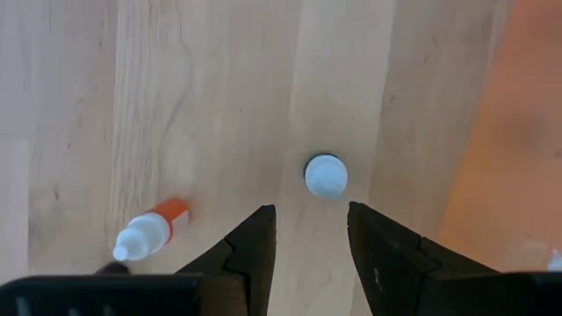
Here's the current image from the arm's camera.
Q: Determine the axial distance between the fingertips and the tiny white-topped bottle near x=325, y=176. (Unit: meters) Number only.
A: 0.023
Q: How far am I from the orange bottle near x=150, y=232, measured at the fingertips? (Unit: meters) Number only.
A: 0.067
Q: The tiny white-topped bottle near x=325, y=176, left or right of the fingertips, and how much? (Unit: meters)
A: 0.009 to the right
